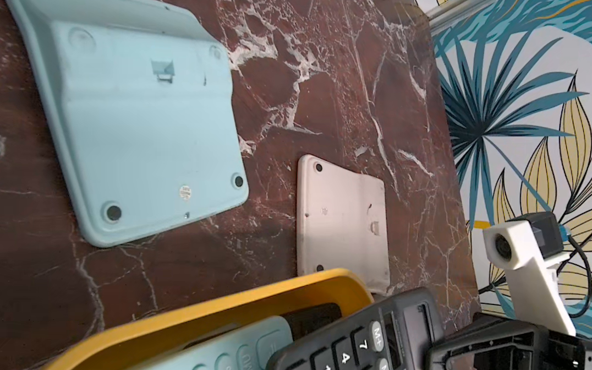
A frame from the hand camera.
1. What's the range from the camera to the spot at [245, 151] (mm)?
318
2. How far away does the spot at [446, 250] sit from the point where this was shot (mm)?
596
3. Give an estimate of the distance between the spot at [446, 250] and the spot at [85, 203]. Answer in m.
0.541
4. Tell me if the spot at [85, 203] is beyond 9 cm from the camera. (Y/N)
Y
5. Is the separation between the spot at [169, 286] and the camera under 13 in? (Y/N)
Y
